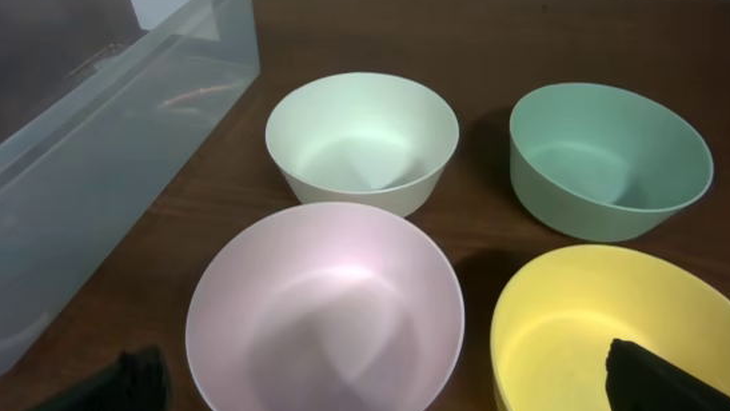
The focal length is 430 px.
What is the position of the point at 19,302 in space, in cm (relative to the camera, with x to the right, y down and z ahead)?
(-16.8, 4.7, 21.4)

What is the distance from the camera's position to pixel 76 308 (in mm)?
244

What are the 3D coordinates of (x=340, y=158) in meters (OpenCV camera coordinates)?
(-0.017, -0.035, 0.321)

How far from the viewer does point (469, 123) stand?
1.161 ft

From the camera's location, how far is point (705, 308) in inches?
7.71

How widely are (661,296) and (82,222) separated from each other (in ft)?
1.003

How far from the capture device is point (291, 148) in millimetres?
302

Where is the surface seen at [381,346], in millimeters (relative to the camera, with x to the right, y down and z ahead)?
(9, 74, 226)

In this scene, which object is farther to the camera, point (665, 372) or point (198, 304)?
point (198, 304)

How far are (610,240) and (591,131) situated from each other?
10.0 cm

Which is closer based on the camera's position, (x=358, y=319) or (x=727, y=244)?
(x=358, y=319)

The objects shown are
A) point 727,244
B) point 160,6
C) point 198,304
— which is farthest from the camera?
point 160,6

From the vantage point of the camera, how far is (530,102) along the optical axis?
0.979 feet

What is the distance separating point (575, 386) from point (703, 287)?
0.249ft

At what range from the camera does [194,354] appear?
0.181 m

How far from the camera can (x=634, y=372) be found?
0.079 m

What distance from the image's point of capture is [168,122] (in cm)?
29.1

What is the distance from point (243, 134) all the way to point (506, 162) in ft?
0.673

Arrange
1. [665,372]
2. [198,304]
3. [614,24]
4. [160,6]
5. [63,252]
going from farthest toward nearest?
1. [614,24]
2. [160,6]
3. [63,252]
4. [198,304]
5. [665,372]

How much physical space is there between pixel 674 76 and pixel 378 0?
0.324 metres

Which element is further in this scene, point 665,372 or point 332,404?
point 332,404

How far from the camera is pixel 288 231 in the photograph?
0.234m
